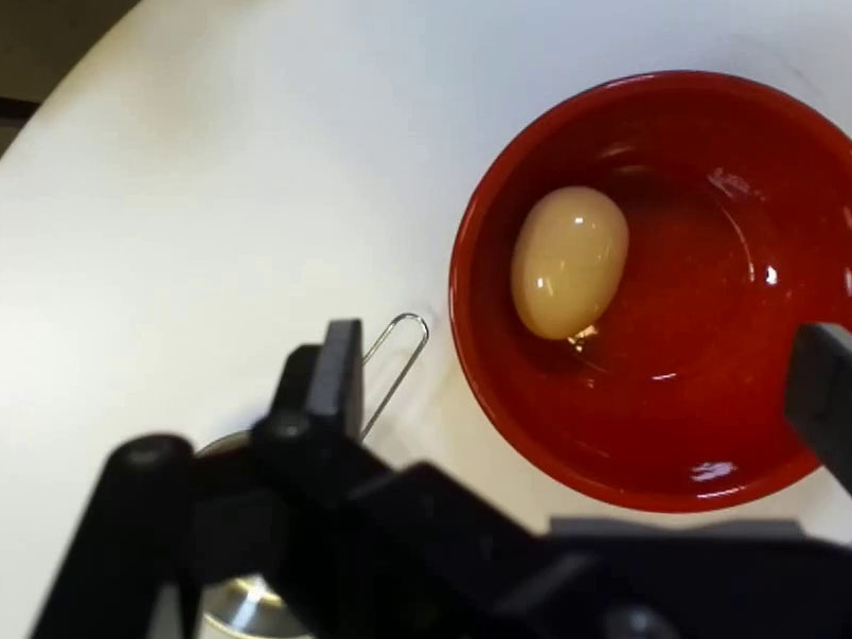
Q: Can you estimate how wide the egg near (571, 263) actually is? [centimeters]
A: 4.8 centimeters
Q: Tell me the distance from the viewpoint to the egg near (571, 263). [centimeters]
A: 32.1 centimeters
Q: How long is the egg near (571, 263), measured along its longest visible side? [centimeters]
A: 6.7 centimeters
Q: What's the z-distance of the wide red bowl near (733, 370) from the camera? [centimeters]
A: 33.6 centimeters
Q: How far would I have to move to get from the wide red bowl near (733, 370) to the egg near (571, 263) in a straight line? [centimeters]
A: 8.7 centimeters
